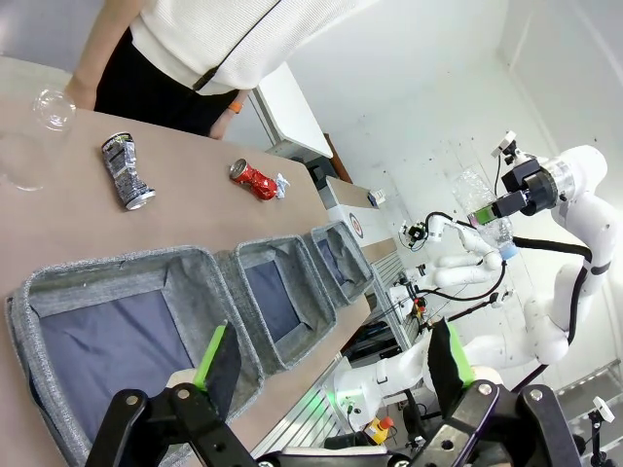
extra camera distance pixel (412, 37) compared to pixel (191, 418) (meters)	2.403
depth to pixel (603, 210) (meters)	0.494
proximity winner pixel (113, 372) vs pixel (205, 326)	pixel (113, 372)
distance pixel (113, 372) to pixel (603, 210) (meters)	0.804
lens-to-pixel (213, 217) distance (meters)	0.666
pixel (528, 62) z distance from camera (meters)	2.700
